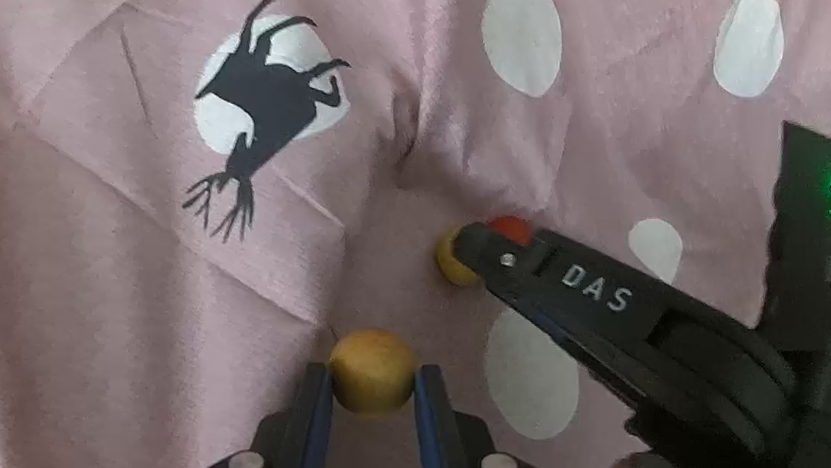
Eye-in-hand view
The real-world width of the small yellow-brown round fruit @ (370, 363) is close to 2 cm.
Along the camera's viewing axis, the small yellow-brown round fruit @ (370, 363) is 11 cm out.
Along the camera's viewing axis, the pink spotted cloth @ (579, 1) is 22 cm out.
